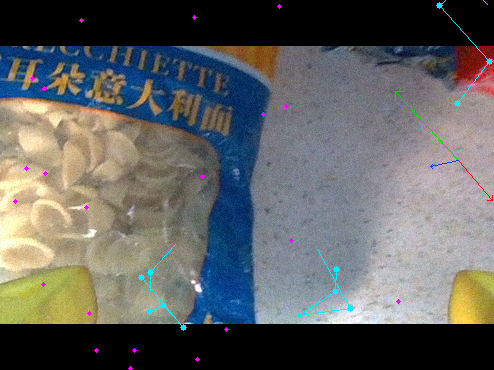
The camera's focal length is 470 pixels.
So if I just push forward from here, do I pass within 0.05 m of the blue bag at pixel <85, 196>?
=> No.
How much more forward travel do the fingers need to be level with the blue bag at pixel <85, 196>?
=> 0.103 m.
